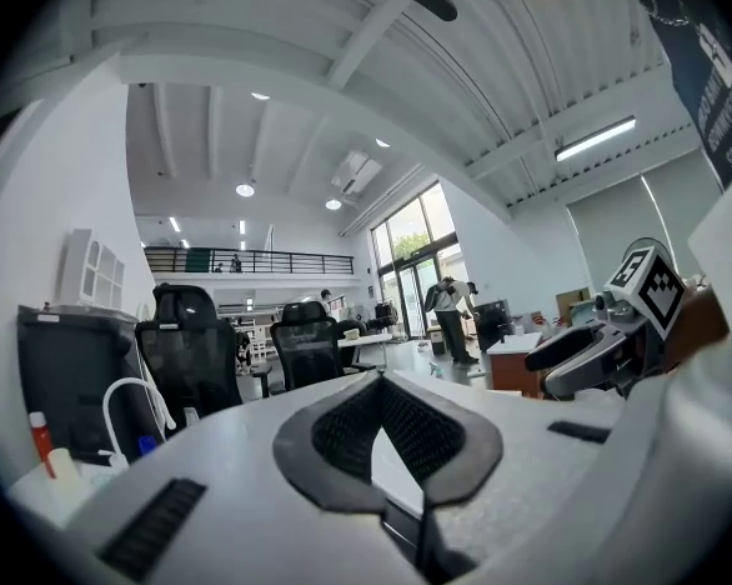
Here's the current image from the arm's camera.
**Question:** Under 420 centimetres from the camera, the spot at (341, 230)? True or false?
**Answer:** False

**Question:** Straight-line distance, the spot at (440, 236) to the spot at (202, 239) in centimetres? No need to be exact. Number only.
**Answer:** 740

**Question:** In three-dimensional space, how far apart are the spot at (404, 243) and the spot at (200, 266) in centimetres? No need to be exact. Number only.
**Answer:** 644

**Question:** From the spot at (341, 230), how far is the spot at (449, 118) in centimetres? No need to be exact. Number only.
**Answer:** 669

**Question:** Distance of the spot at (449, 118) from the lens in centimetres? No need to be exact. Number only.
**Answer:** 128

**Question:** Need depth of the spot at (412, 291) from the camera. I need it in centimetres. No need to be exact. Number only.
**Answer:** 570

